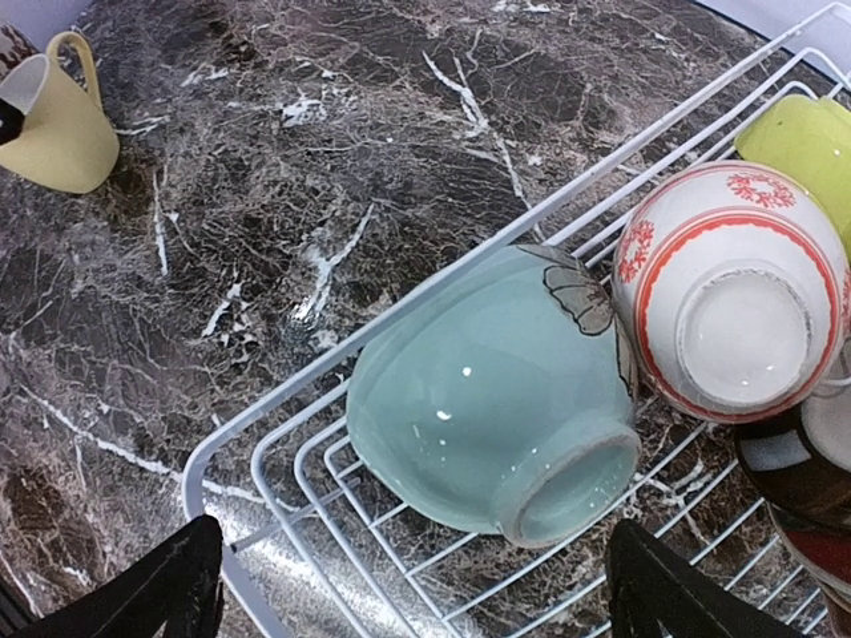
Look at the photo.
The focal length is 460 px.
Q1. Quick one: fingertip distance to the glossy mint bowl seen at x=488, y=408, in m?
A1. roughly 0.049m

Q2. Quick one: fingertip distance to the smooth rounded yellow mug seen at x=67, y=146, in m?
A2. roughly 0.330m

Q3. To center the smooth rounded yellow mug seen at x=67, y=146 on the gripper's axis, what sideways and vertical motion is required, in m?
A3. left 0.242m, up 0.094m

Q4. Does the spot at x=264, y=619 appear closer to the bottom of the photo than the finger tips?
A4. yes

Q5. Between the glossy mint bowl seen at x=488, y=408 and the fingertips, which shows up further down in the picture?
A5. the fingertips

